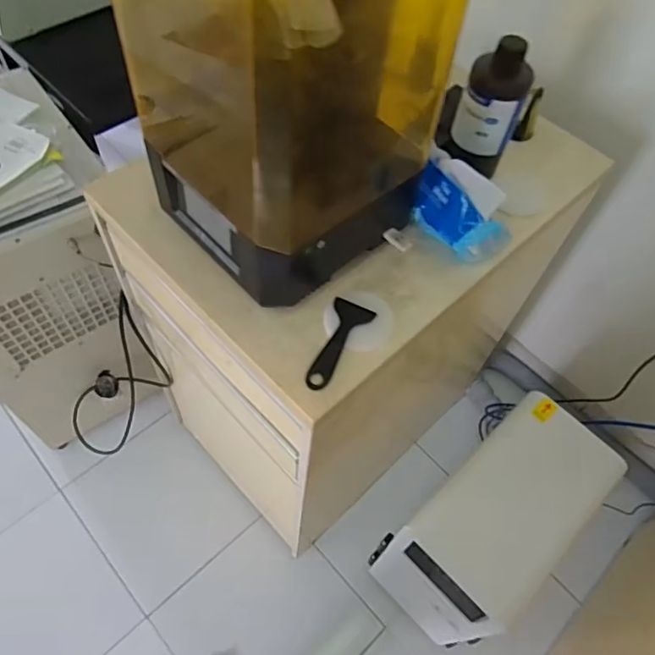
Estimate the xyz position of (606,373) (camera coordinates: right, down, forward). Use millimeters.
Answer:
(708, 117, 1387)

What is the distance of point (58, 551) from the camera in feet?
4.389

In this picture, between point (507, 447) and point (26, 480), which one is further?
point (26, 480)

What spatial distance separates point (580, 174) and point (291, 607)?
3.740 feet

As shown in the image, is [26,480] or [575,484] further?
[26,480]

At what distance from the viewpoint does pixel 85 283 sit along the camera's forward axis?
1.083 metres

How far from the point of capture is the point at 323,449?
1.440 m

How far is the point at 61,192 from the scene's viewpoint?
96.5cm

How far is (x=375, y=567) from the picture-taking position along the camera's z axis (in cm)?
130.6

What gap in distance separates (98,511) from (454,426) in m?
0.981

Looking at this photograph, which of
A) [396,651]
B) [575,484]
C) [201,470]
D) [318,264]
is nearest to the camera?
[318,264]

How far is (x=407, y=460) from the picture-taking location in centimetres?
143.2

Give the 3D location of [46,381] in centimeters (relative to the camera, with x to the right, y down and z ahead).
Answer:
(-61.7, 11.8, 120.2)

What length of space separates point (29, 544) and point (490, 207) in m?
1.329

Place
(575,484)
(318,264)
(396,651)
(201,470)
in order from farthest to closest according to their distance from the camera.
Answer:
(201,470)
(396,651)
(575,484)
(318,264)

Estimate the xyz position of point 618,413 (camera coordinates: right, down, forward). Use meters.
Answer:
(0.758, 0.224, 1.425)

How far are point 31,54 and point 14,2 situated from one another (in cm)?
9.8

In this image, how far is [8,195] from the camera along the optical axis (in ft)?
3.058

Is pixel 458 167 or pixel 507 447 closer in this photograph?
pixel 458 167

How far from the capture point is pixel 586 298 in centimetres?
131.3

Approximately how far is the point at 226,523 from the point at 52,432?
47.5 centimetres

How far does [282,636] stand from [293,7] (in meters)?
1.335

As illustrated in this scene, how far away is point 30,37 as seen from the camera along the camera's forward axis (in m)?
1.185
